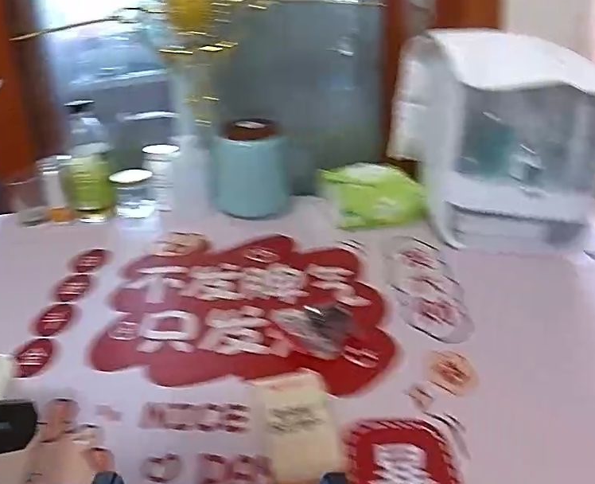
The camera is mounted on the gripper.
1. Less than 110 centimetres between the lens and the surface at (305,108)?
Yes
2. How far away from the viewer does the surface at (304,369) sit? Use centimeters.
Approximately 45.3 centimetres
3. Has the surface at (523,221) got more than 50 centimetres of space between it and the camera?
Yes
